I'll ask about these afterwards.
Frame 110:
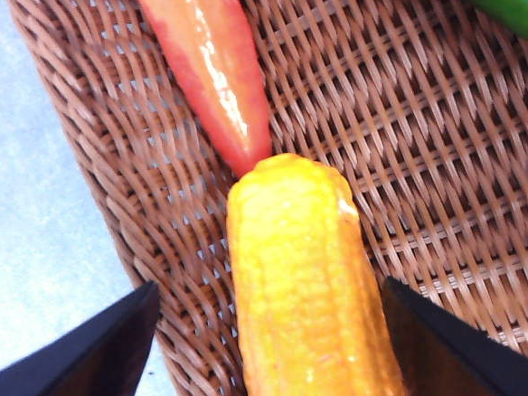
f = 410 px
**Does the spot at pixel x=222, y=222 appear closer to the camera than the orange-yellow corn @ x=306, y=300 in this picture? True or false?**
False.

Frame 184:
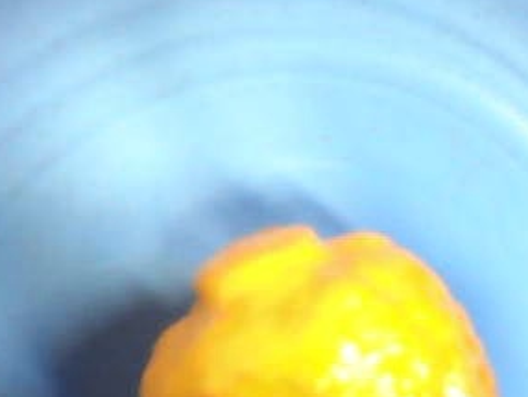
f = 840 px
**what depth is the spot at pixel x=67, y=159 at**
14.6cm.

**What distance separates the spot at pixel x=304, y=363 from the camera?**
10.6cm.

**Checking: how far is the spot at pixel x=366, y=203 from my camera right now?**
16.7cm.

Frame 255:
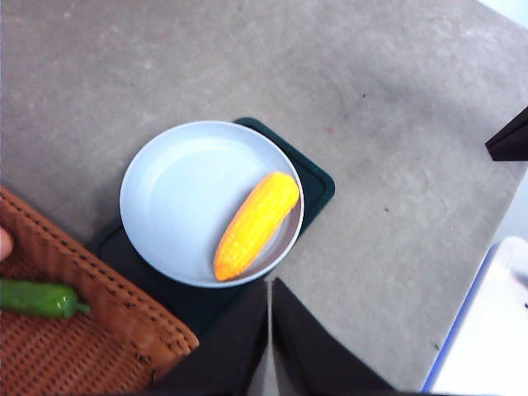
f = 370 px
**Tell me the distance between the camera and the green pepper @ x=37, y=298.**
33.2cm.

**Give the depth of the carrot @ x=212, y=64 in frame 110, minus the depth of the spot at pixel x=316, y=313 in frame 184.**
2.5cm.

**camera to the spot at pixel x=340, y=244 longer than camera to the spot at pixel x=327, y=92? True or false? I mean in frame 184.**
False.

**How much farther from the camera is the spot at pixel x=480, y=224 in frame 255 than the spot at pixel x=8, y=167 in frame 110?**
25.7cm.

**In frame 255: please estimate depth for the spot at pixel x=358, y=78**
58.6cm.

